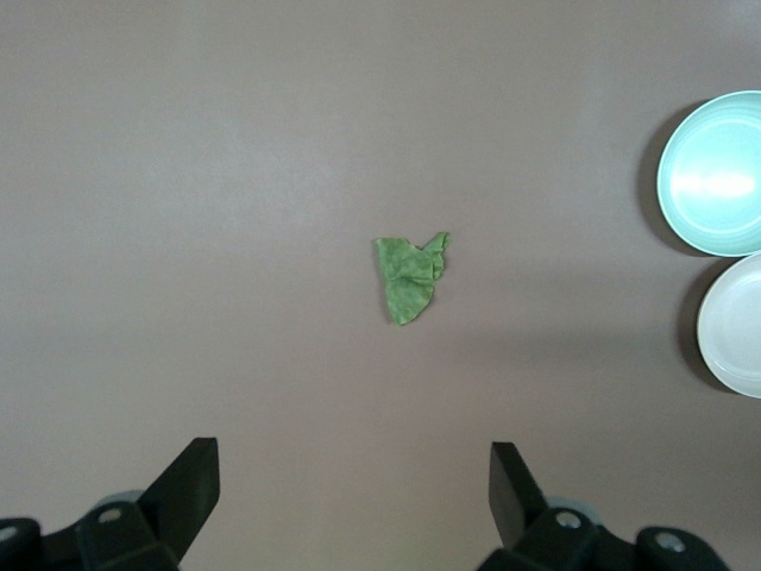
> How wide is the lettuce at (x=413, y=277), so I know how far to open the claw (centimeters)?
Around 7.7 centimeters
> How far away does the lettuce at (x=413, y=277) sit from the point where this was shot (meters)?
Around 0.610 meters
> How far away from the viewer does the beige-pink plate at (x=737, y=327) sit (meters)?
Around 0.602 meters
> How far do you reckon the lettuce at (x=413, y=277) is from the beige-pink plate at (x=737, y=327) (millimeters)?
Around 433 millimeters
